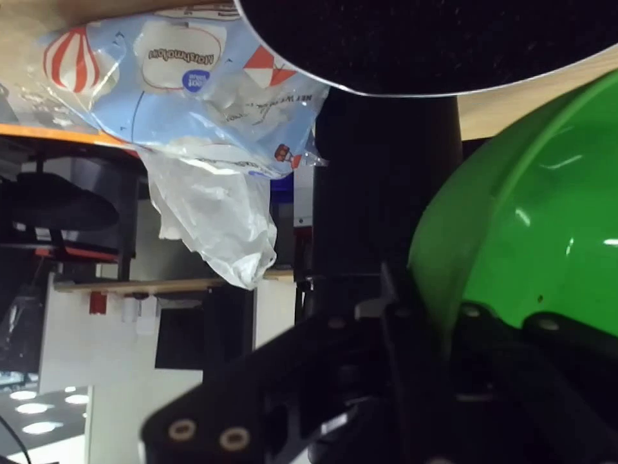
Q1. Judging by depth only, is point (616, 109) nearer to the viewer than the green bowl @ (613, 222)?
A1. Yes.

Q2. Which has more distance from the camera: point (45, 346) or point (489, 218)?
A2. point (45, 346)

Q3. Which sits closer to the camera, point (444, 66) or point (289, 212), in this frame?
A3. point (444, 66)

Q4. How far is point (434, 262) from me, looking through this camera, in centimetres? Just the number.
A4. 13.6

Q5. Estimate the distance that separates the green bowl @ (613, 222) and point (131, 180). [centimetres] Just the number.
A5. 299.4

Q6. Between point (489, 218) and point (434, 262), what's the distance, in centimetres? Just the number.
A6. 2.5

Q7. Let me know the depth of point (131, 180). [centimetres] Just the number.
A7. 292.2

